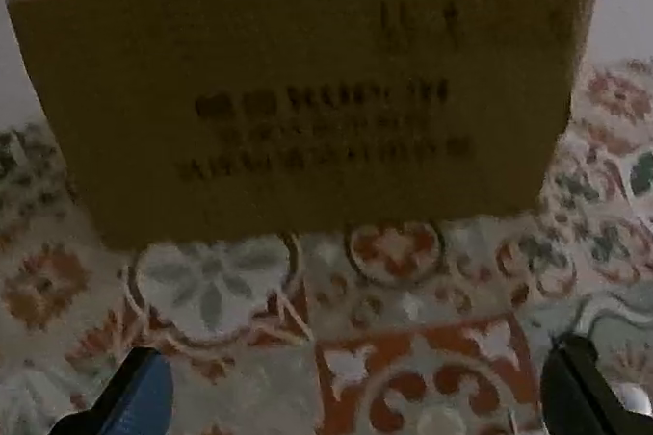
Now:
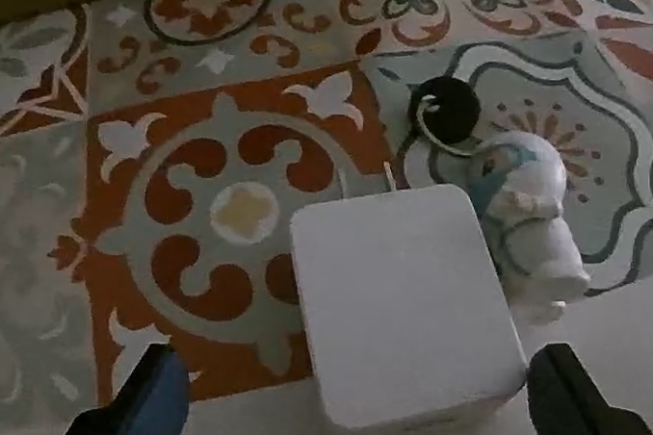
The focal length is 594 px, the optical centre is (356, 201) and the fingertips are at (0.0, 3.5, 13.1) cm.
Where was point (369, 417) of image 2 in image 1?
out of view
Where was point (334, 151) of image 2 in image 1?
[500, 386]
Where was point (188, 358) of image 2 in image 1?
out of view
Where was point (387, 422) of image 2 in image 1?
out of view
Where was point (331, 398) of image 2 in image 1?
out of view
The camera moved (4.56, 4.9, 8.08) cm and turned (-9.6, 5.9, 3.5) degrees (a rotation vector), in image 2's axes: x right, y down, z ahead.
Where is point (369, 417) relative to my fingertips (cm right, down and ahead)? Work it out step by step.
Match in image 1: out of view, so can't triangulate
Depth by eye ≈ 11.1 cm
Right of the camera ≈ 0.2 cm
Down from the camera ≈ 4.2 cm
Offset = (right, down, depth) - fingertips = (0.2, 4.2, 11.1) - (0.0, 3.5, 13.1) = (0.2, 0.7, -2.0) cm
Between the fingers? yes
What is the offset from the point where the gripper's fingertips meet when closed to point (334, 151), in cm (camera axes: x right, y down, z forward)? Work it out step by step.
Match in image 1: (500, 386)
Lens distortion: too large to triangulate
Depth by eye ≈ 17.4 cm
Right of the camera = (x - centre x) × depth / focal length = (334 - 356) × 17.4 / 594 = -0.6 cm
Down from the camera = (y - centre y) × depth / focal length = (151 - 201) × 17.4 / 594 = -1.5 cm
Offset = (right, down, depth) - fingertips = (-0.6, -1.5, 17.4) - (0.0, 3.5, 13.1) = (-0.6, -5.0, 4.3) cm
Between the fingers? no
